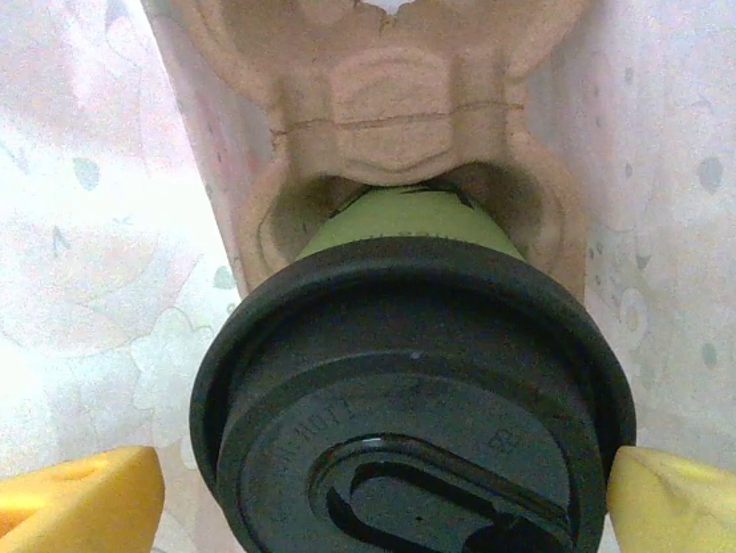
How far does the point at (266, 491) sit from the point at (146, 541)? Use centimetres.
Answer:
2.2
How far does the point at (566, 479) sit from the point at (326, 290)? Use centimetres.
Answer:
5.2
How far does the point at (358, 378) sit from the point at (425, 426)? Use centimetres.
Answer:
1.4
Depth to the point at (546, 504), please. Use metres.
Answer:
0.089
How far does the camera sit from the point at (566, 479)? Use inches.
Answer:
3.4
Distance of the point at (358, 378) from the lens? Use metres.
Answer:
0.081
